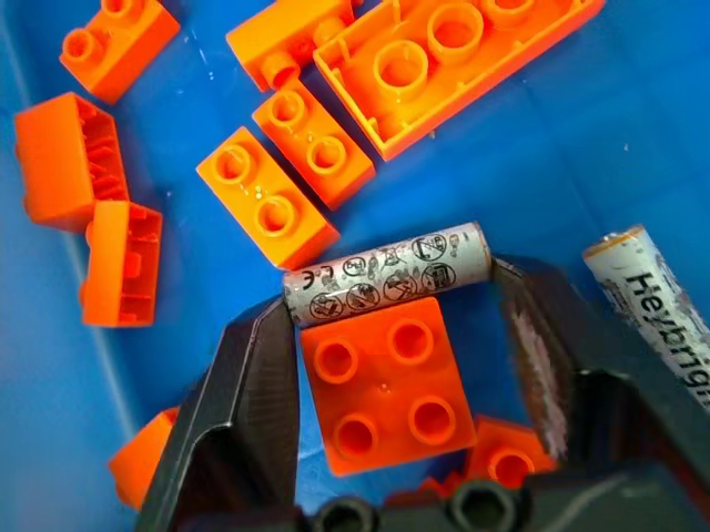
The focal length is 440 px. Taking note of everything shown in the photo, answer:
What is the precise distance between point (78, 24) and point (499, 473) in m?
0.17

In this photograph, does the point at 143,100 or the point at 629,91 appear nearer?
the point at 629,91

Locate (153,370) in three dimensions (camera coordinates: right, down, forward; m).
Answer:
(-0.053, 0.028, 0.118)

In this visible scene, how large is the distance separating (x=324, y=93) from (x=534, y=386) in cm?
8.9

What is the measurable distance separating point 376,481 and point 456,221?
0.224ft

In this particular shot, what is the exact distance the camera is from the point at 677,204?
0.338 ft

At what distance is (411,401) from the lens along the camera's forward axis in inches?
3.57

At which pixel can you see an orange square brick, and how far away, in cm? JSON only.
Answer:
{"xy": [384, 381], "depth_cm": 9.2}

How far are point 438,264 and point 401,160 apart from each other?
3.2 cm

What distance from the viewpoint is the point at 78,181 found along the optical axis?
115 mm

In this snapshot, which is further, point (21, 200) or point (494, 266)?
point (21, 200)

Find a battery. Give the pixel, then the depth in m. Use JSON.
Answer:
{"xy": [386, 274], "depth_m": 0.100}

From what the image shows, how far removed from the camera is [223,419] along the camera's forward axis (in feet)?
0.21

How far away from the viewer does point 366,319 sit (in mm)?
94

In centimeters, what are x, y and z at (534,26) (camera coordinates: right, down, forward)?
(4.3, -5.6, 10.0)

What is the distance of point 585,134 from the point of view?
107 millimetres

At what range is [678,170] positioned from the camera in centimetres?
10.4

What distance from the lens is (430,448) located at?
8.9 cm
